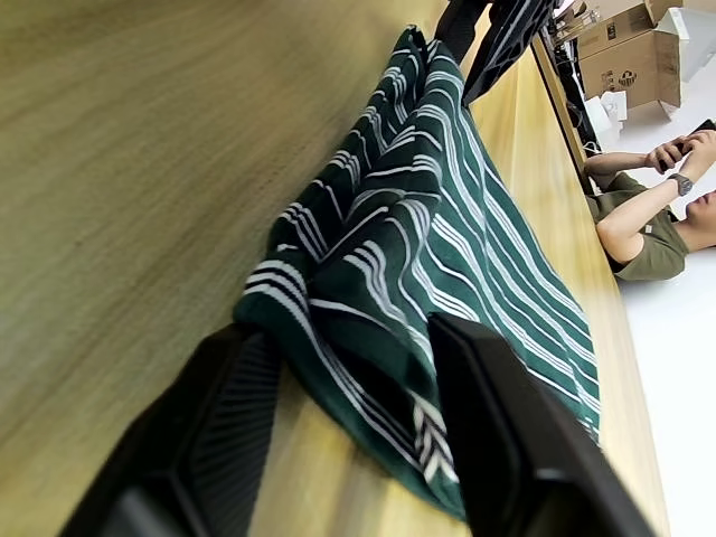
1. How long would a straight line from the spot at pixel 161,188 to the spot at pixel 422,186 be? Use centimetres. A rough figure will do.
Roughly 9 cm.
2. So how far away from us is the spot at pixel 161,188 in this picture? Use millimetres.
87 mm or so.
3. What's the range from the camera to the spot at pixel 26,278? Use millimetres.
Somewhere near 64 mm.
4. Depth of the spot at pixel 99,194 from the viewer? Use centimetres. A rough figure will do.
About 8 cm.
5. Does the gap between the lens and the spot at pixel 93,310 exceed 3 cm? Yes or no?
yes
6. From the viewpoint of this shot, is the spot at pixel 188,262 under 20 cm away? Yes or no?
yes
